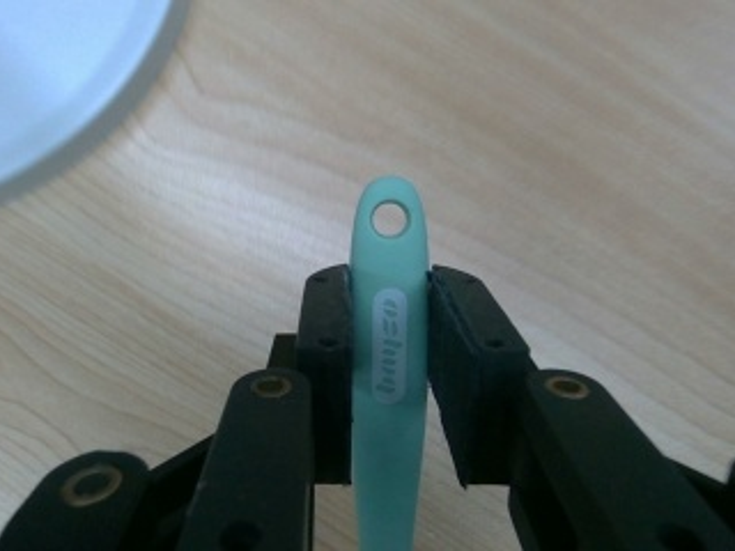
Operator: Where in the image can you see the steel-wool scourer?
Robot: Not in view
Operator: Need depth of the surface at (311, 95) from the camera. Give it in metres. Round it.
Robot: 0.18
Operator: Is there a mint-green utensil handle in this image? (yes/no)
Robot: Yes
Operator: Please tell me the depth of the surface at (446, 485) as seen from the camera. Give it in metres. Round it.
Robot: 0.16
